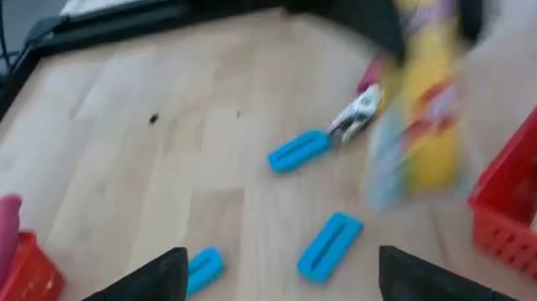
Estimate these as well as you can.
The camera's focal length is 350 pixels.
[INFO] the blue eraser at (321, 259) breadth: 2 centimetres
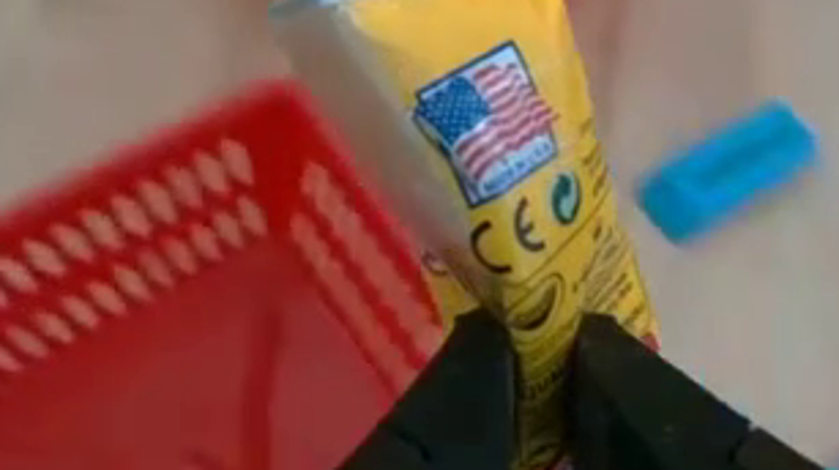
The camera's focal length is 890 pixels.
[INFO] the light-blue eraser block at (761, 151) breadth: 2 centimetres
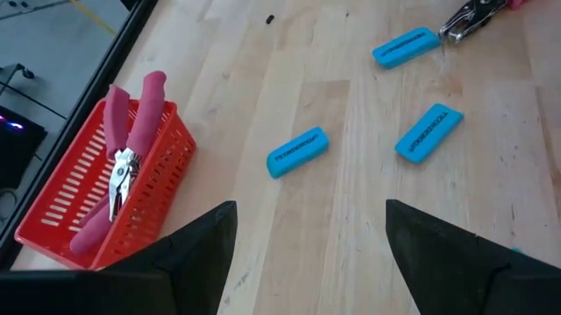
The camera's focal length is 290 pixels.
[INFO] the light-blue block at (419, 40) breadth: 2 centimetres
